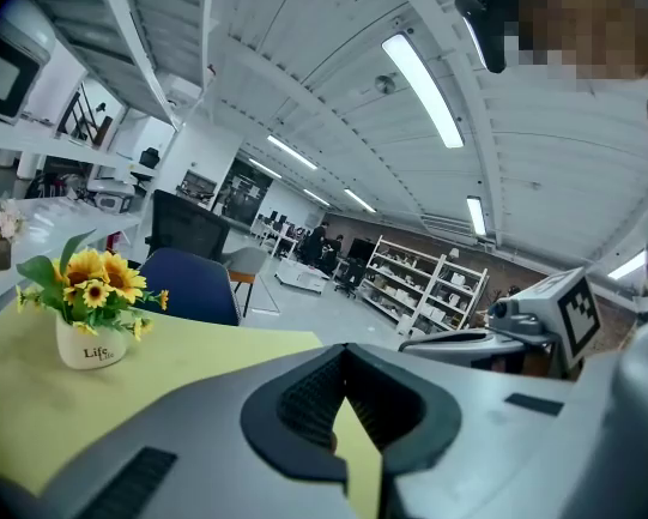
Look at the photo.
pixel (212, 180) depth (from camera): 385.0cm
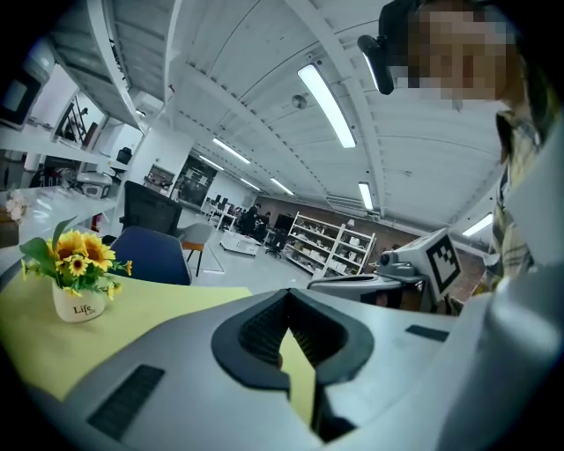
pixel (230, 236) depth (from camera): 318.3cm
